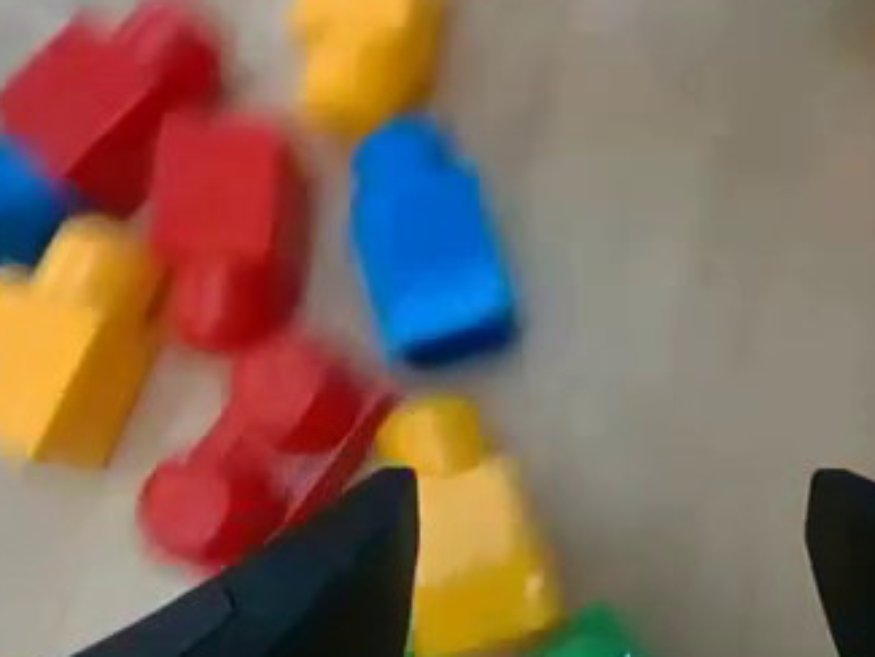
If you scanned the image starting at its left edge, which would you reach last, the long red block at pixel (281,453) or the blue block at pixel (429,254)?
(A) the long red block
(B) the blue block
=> (B) the blue block
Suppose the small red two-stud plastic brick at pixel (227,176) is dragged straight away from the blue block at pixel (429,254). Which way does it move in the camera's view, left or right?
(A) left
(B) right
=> (A) left
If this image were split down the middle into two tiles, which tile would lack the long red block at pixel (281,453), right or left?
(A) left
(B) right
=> (B) right
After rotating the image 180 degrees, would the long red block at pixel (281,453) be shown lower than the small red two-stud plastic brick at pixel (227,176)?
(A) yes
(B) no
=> (B) no
